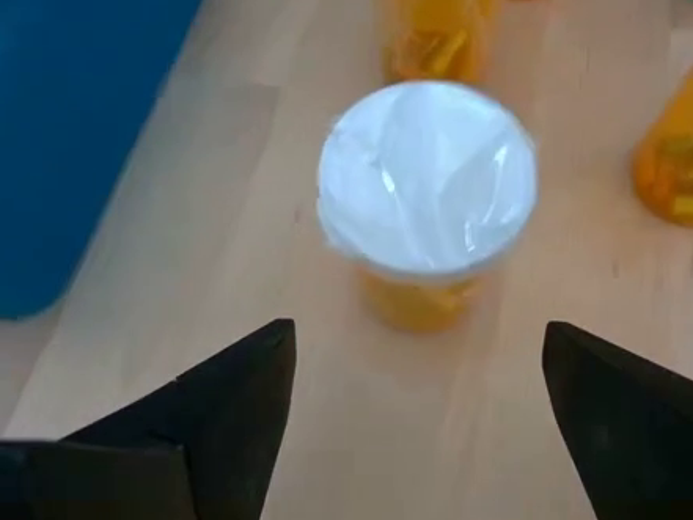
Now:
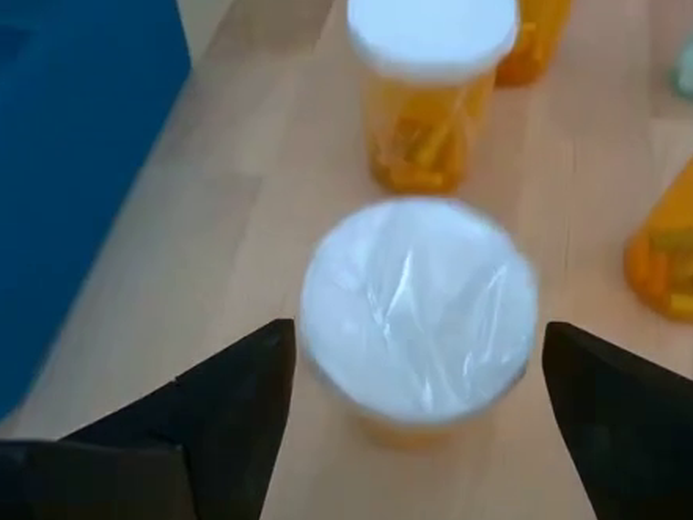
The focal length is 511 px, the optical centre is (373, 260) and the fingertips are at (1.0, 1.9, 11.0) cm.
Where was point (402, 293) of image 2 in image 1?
[411, 165]
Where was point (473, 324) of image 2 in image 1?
[475, 193]
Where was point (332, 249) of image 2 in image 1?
[347, 123]
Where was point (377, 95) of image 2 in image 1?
out of view
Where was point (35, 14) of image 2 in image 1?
out of view
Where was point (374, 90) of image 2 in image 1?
out of view
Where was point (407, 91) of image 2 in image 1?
out of view
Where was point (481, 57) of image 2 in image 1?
out of view
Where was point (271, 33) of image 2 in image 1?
out of view
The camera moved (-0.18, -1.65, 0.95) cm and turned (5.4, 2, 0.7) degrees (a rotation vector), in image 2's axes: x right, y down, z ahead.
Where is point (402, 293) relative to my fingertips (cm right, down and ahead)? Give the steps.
Match in image 1: (411, 165)
Lens distortion: small
Corrected for the turn = (411, 165) rotated by (-5.4, -2, -0.7) degrees = (392, 214)
Parallax in y = 214 − 293 = -79 px
Pixels from centre = 214 − 260 = -46 px
Depth = (focal length × move down − pixels from centre × move ahead) / parallax = (511 × (-1.65) − (-46) × 0.95) / (-79) = (-843.15 − (-43.7)) / (-79) = -799.45 / (-79) = 10.1 cm
Right of the camera = (x − centre x) × depth / focal length = (402 − 373) × 10.1 / 511 = 0.6 cm
Down from the camera = (y − centre y) × depth / focal length = (293 − 260) × 10.1 / 511 = 0.7 cm
From the fingertips = (right, down, depth) − fingertips = (0.6, 0.7, 10.1) − (1.0, 1.9, 11.0) = (-0.4, -1.2, -0.9) cm
Between the fingers? maybe
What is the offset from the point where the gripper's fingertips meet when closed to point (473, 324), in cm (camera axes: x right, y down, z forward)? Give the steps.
Match in image 1: (475, 193)
Lens distortion: small
Corrected for the turn = (475, 193) rotated by (-5.4, -2, -0.7) degrees = (455, 241)
Parallax in y = 241 − 324 = -83 px
Pixels from centre = 241 − 260 = -19 px
Depth = (focal length × move down − pixels from centre × move ahead) / parallax = (511 × (-1.65) − (-19) × 0.95) / (-83) = (-843.15 − (-18.05)) / (-83) = -825.1 / (-83) = 9.9 cm
Right of the camera = (x − centre x) × depth / focal length = (473 − 373) × 9.9 / 511 = 1.9 cm
Down from the camera = (y − centre y) × depth / focal length = (324 − 260) × 9.9 / 511 = 1.2 cm
From the fingertips = (right, down, depth) − fingertips = (1.9, 1.2, 9.9) − (1.0, 1.9, 11.0) = (0.9, -0.7, -1.1) cm
Between the fingers? yes
